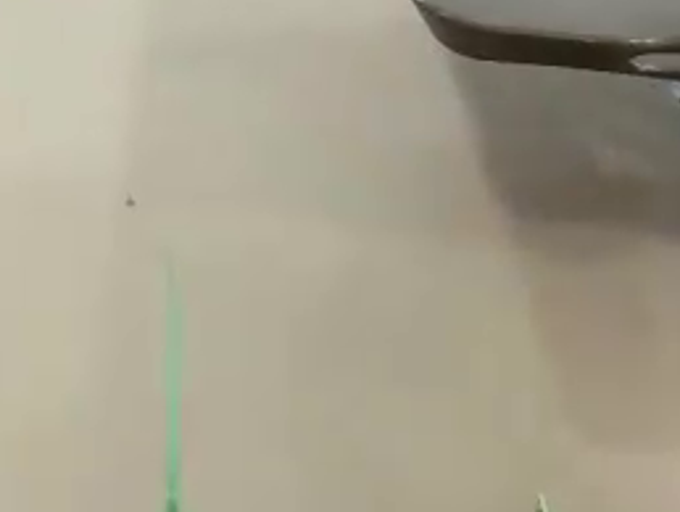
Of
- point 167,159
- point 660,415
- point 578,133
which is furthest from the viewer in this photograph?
point 578,133

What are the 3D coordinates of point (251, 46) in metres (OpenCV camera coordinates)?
(-0.064, -0.162, 0.713)

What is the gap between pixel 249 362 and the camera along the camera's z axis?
45.5cm

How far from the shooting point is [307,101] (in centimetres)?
65.2

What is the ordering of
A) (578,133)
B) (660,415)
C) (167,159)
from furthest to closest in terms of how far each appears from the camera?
(578,133) → (167,159) → (660,415)

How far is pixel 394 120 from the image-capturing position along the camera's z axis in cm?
64.3

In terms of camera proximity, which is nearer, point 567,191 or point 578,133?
point 567,191

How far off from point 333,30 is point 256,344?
0.359 meters

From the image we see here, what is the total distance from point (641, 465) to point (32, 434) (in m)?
0.286

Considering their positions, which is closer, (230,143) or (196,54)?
(230,143)

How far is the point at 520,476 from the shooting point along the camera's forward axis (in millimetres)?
417

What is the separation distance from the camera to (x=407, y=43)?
0.734m

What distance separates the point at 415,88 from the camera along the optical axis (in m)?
0.681

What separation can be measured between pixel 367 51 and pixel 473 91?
0.294ft

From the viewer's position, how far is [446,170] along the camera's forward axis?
601 mm

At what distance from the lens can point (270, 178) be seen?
578 mm

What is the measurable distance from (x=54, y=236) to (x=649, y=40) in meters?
0.336

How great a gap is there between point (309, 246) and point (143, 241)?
0.306ft

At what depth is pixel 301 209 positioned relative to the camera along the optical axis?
1.823ft

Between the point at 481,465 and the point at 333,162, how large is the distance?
0.243 metres

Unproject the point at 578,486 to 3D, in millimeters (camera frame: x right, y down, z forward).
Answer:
(112, 102, 415)

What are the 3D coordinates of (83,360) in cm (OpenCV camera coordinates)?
(-12.5, 5.1, 44.7)
